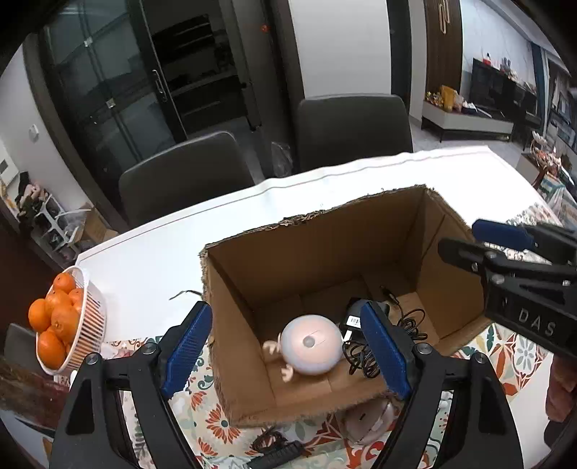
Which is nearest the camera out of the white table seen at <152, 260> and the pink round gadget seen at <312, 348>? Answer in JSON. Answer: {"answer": "pink round gadget"}
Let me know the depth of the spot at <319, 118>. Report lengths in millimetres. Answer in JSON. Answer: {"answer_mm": 568}
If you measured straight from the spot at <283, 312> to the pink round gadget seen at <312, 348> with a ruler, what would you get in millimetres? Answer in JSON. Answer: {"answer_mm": 75}
